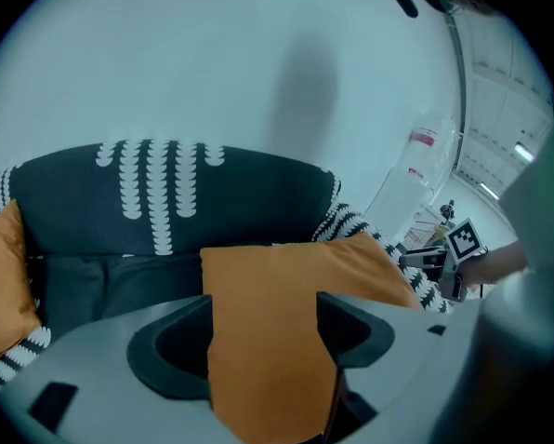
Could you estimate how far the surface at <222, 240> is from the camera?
362 mm
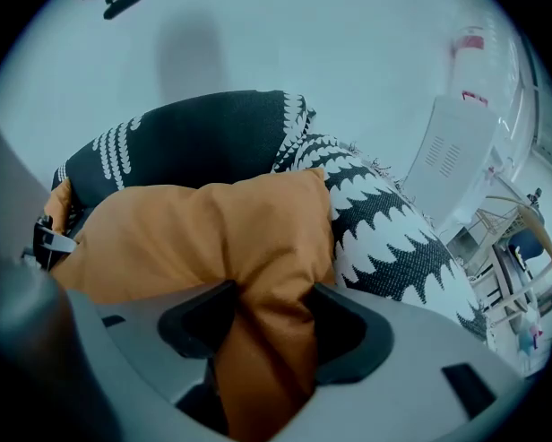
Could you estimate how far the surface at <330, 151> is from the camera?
211 mm
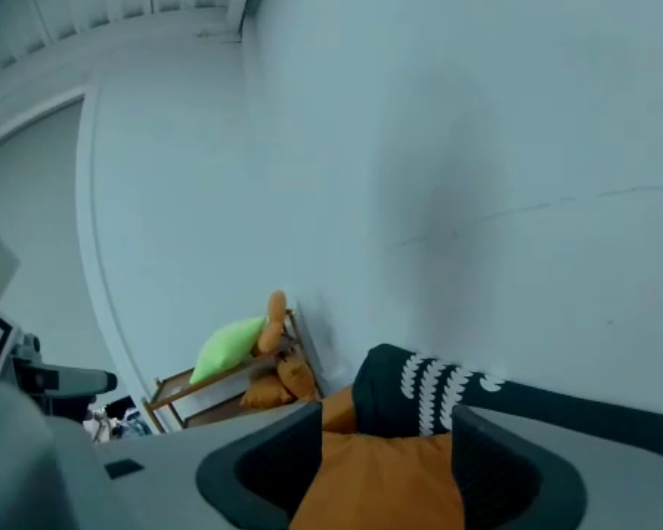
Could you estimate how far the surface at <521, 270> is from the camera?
236 mm
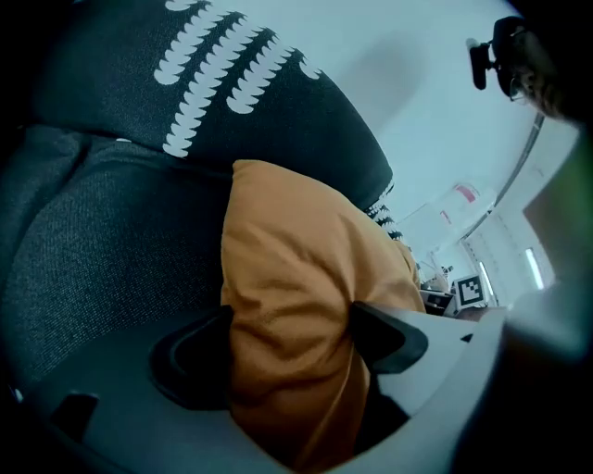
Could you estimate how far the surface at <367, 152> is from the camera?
306 mm
